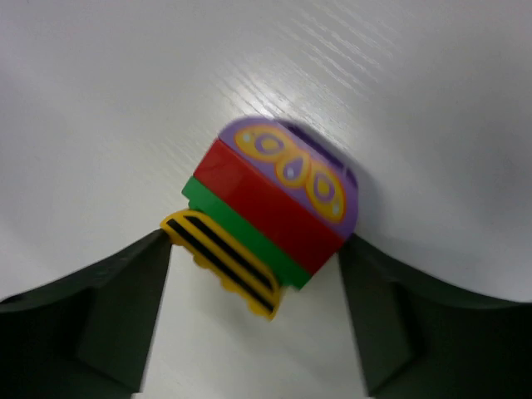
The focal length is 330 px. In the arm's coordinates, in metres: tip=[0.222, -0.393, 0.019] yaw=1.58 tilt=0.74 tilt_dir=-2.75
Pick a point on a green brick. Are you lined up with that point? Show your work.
Green brick: at (288, 272)
Where the gripper would land, going straight down: (254, 240)
Gap right in the image ~ 0.023 m
Gap up in the image ~ -0.003 m
Image right, in the arm's axes = (cos(yaw), sin(yaw)) = (cos(1.58), sin(1.58)) = (-0.009, 1.000)
Image up, in the arm's axes = (-sin(yaw), cos(yaw)) = (-1.000, -0.009)
Move = gap right * image right + gap up * image up = 0.023 * (-0.009, 1.000) + (-0.003) * (-1.000, -0.009) = (0.003, 0.023) m
New position = tip + move = (0.222, -0.393) + (0.003, 0.023) = (0.225, -0.370) m
Length of the move = sqrt(0.003**2 + 0.023**2) = 0.023 m
Lined up (within 0.02 m)? 0.023 >= 0.02, so no
